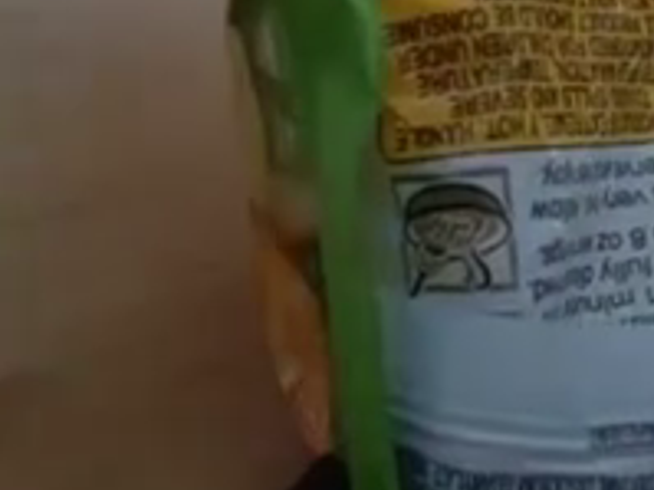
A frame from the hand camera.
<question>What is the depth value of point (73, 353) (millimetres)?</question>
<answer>119</answer>
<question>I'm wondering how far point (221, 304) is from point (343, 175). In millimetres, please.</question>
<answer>52</answer>
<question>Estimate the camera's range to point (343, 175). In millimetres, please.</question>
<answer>81</answer>
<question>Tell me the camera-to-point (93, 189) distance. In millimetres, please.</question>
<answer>120</answer>
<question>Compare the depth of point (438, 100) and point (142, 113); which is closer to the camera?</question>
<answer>point (438, 100)</answer>
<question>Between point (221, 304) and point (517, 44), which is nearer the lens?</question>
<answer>point (517, 44)</answer>
